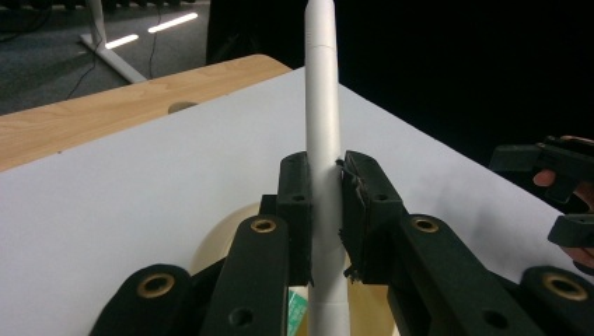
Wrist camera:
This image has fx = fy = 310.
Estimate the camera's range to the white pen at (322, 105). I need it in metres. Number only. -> 0.094
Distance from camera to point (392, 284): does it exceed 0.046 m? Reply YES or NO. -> YES
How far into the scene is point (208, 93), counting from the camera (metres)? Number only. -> 0.432
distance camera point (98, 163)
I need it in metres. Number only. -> 0.264
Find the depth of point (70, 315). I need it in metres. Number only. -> 0.179
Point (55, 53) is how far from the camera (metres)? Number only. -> 1.460
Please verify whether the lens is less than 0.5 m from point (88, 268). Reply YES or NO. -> YES
